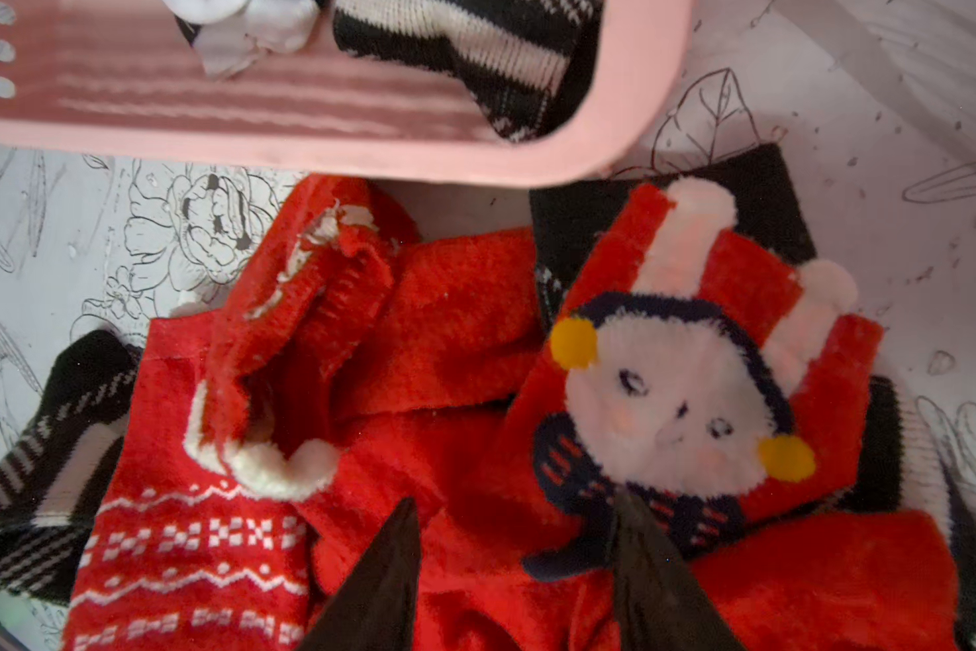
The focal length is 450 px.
### If this photo were placed immediately to the left of another photo, would the pink basket seen at (40, 50) be closer to the join than to this photo's outer edge?
No

### Sliding the camera sideways to get the pink basket seen at (40, 50) out of the shot quickest, which way should it move, left or right?
Right

### Suppose you stand behind the camera facing the same way. Which shoulder, left or right, is the argyle sock seen at (8, 540) closer to?
Left

